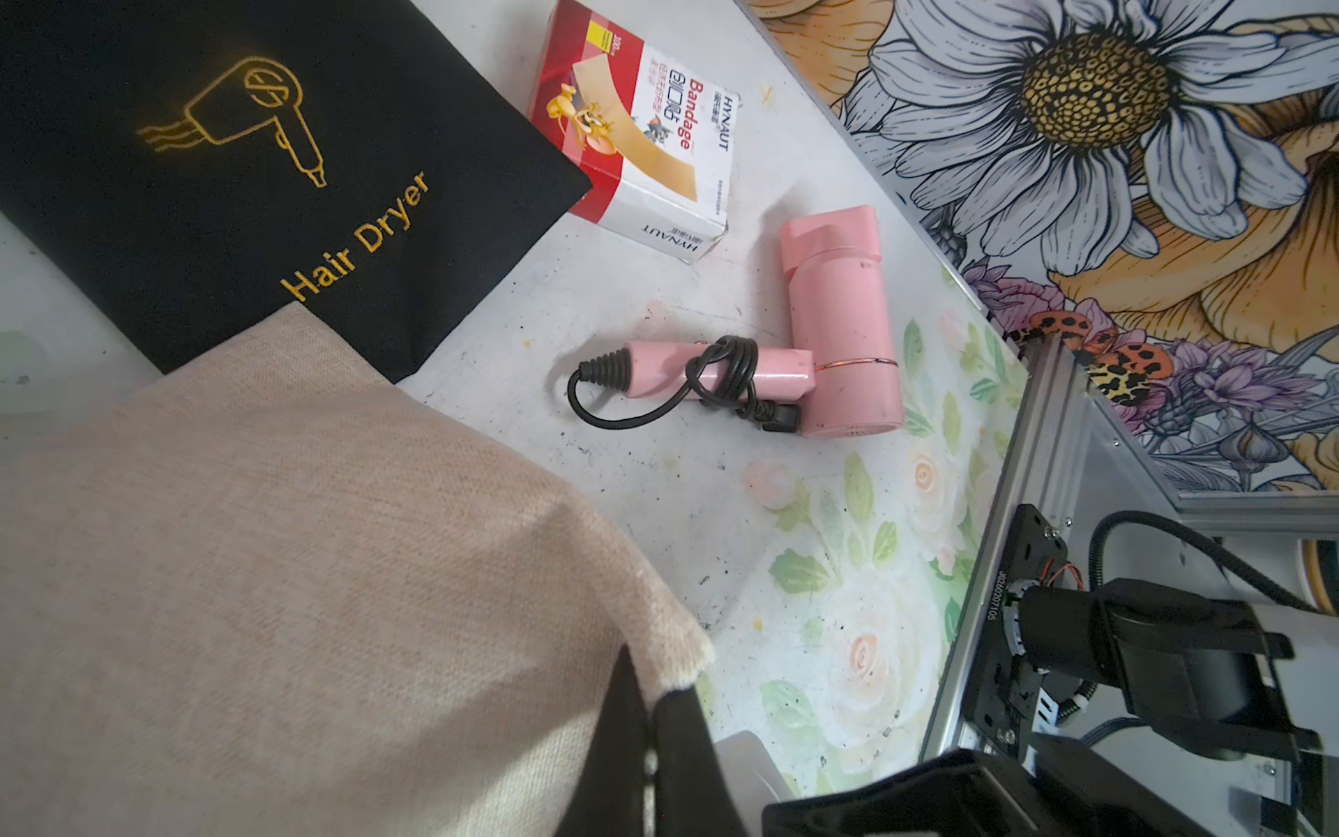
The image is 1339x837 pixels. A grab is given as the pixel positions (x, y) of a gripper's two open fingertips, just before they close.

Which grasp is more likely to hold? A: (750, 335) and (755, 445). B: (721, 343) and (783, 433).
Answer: A

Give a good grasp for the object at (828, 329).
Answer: [[765, 331], [805, 461]]

